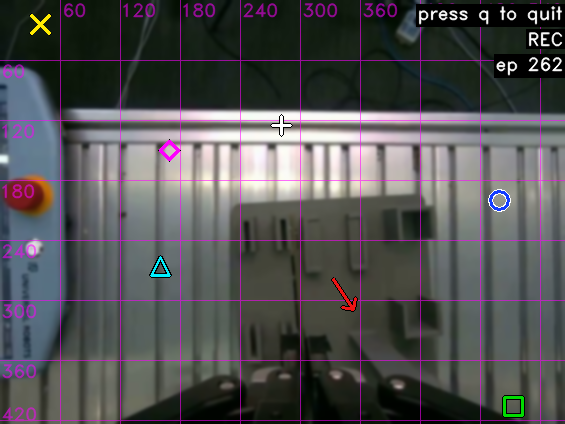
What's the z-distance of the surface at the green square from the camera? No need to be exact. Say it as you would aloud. three hundred seventy-eight millimetres
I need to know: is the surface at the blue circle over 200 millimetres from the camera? yes
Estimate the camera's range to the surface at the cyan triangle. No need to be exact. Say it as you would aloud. three hundred seventy-five millimetres
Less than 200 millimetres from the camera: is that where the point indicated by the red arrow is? no
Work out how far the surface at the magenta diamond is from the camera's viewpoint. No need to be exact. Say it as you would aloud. three hundred seventy-five millimetres
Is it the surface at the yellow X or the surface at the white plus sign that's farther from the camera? the surface at the yellow X
